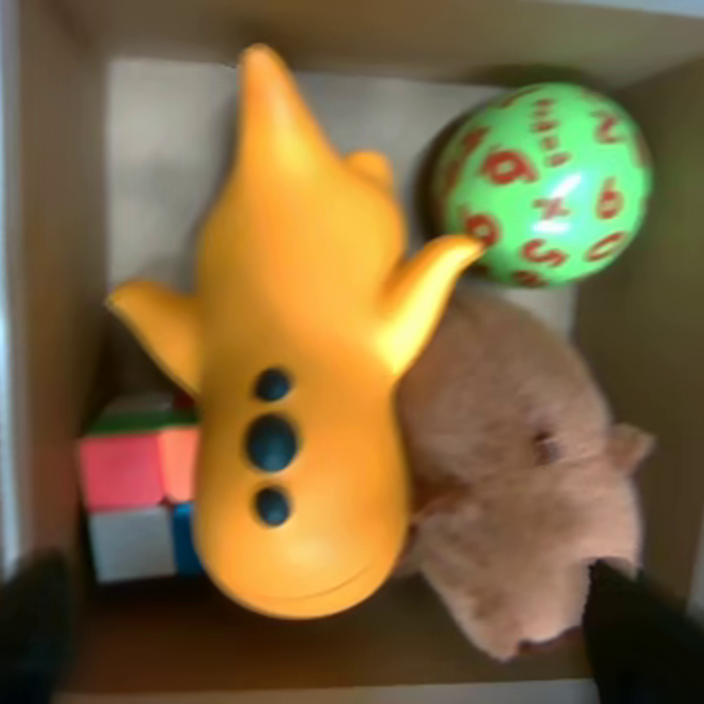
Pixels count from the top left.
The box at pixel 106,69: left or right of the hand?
left
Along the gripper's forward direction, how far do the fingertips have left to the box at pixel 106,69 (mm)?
about 166 millimeters
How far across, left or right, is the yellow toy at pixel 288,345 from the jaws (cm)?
left by 1.0 centimeters
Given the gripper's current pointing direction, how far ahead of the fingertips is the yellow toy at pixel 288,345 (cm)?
about 7.1 centimeters
